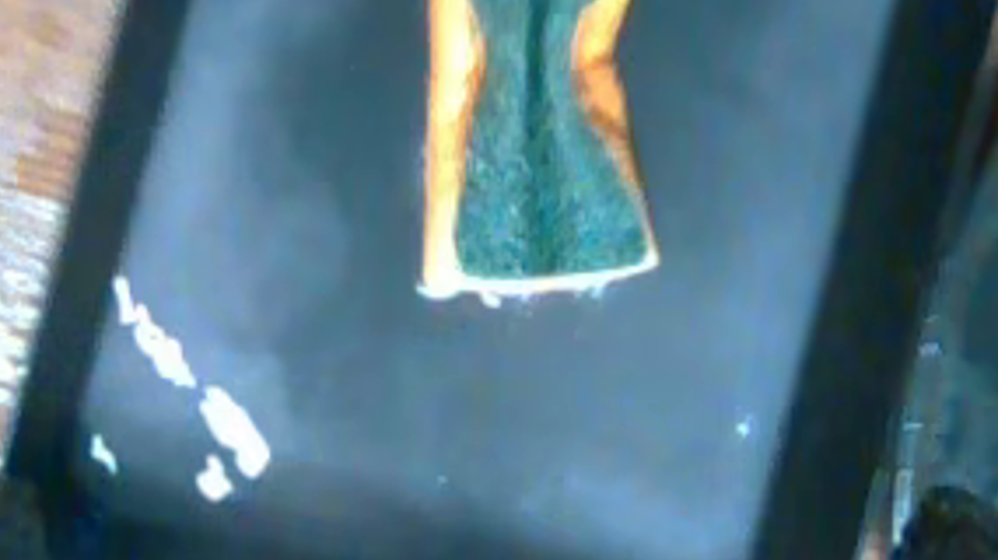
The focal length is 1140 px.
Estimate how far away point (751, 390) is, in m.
0.290
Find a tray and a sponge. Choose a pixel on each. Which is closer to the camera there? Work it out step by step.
Tray: pixel (516, 502), depth ≈ 28.3 cm
Sponge: pixel (541, 225), depth ≈ 25.3 cm
Compare the depths: 25.3 < 28.3
Closer to the camera: sponge
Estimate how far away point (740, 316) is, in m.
0.289
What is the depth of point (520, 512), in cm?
28.3
